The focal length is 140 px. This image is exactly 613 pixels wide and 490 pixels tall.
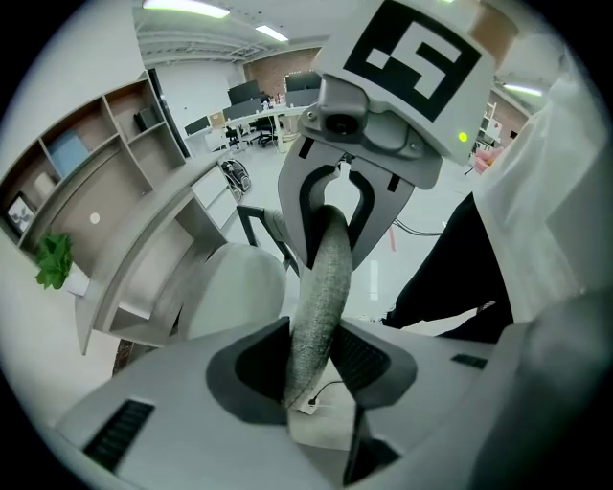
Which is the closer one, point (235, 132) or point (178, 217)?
point (178, 217)

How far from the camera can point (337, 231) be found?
0.363 feet

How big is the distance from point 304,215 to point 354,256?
0.052m

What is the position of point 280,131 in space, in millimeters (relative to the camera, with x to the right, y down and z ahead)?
(-435, -1957, 2064)

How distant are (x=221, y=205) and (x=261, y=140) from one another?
10.660 ft

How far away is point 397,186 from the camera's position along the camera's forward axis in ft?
0.284

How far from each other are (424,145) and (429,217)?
5.287ft

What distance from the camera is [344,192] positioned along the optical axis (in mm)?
1467

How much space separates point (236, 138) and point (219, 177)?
11.551 ft

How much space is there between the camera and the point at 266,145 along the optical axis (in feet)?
9.238

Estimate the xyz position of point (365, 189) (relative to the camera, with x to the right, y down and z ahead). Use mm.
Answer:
(45, -43, 100)

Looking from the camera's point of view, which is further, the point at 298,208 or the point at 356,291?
the point at 356,291

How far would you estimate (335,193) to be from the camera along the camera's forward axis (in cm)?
145.8

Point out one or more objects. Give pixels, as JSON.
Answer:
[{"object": "small green plant", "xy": [54, 260]}]

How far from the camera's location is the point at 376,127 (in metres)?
0.064

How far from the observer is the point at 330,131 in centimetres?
7.0

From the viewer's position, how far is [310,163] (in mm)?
92
